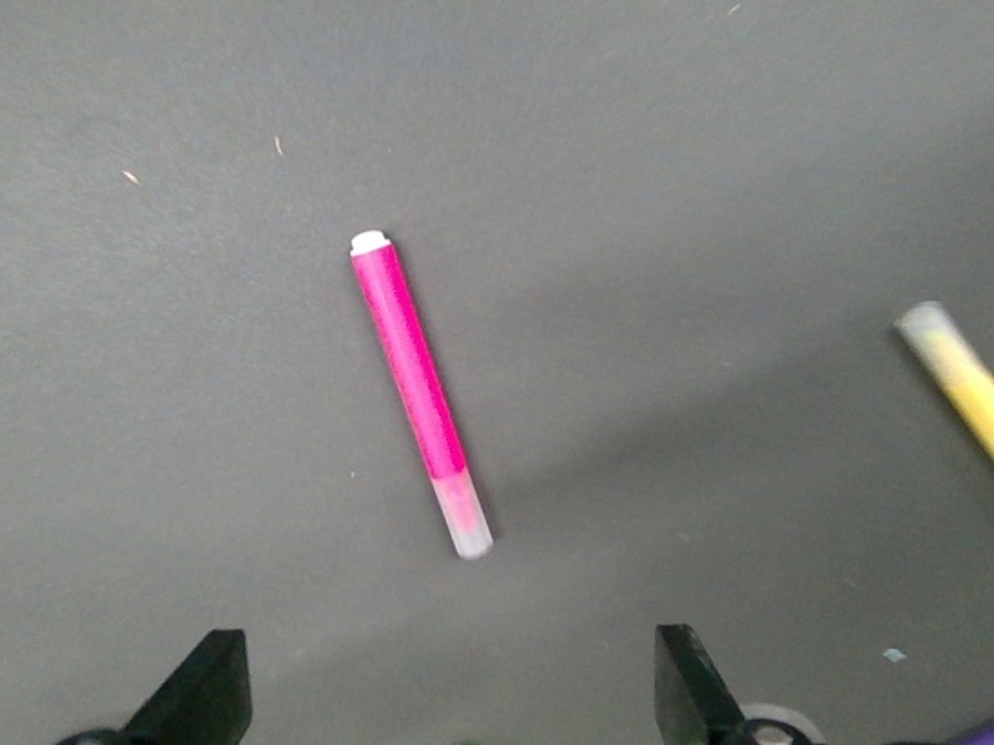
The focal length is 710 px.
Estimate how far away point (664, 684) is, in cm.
14.3
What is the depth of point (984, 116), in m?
0.27
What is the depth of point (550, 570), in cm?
30.5
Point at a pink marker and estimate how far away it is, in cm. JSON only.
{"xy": [416, 390], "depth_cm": 27.3}
